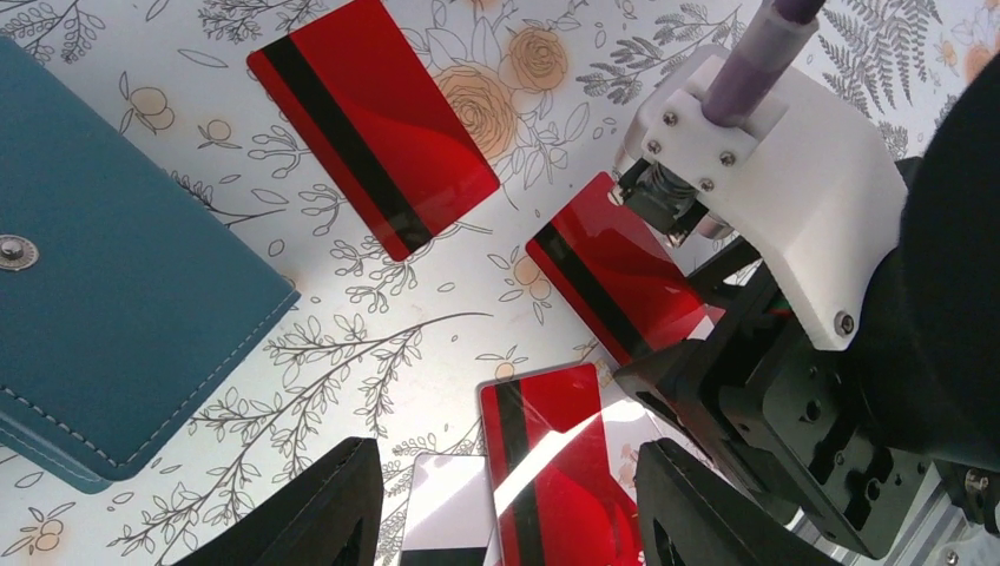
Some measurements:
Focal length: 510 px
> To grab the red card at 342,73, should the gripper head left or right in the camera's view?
left
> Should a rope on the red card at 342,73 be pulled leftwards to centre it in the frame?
no
